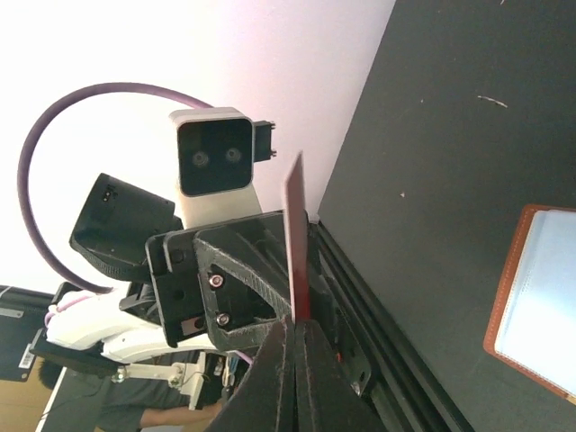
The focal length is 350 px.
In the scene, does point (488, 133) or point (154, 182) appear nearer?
point (488, 133)

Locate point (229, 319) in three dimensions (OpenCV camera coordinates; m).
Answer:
(-0.028, 0.052, 0.180)

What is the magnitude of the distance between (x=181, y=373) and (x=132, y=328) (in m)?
1.047

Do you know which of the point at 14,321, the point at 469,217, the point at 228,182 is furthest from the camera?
the point at 14,321

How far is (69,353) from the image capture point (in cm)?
43.4

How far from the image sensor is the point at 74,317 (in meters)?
0.395

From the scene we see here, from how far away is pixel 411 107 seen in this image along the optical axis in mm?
423

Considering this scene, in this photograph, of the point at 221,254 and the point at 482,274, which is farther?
the point at 482,274

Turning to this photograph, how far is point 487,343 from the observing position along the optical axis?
0.242 m

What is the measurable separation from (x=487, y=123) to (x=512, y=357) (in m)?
0.186

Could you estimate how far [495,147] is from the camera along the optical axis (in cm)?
28.0

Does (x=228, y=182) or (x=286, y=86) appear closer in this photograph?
(x=228, y=182)

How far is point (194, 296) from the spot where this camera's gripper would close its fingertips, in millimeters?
113

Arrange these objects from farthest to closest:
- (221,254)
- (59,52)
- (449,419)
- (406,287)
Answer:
1. (59,52)
2. (406,287)
3. (449,419)
4. (221,254)

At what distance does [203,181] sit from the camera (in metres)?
0.189

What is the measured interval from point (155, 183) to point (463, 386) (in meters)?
0.557

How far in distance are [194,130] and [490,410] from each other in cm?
25.2

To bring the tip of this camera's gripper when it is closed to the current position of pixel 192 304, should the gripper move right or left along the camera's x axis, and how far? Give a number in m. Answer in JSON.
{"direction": "left", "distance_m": 0.054}

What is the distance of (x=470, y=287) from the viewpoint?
0.269 metres

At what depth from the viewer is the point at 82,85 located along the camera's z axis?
578mm

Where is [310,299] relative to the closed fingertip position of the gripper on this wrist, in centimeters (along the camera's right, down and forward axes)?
(0.8, 0.0, 4.6)

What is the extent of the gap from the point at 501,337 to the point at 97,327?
0.391 m

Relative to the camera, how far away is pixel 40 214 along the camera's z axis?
2.043ft

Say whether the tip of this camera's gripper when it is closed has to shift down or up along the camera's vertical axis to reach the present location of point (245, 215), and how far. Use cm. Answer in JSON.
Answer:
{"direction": "up", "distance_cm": 3.4}

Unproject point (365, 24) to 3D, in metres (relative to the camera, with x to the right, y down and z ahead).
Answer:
(0.146, -0.345, 0.627)

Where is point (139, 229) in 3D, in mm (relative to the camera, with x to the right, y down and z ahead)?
(-100, 9, 244)
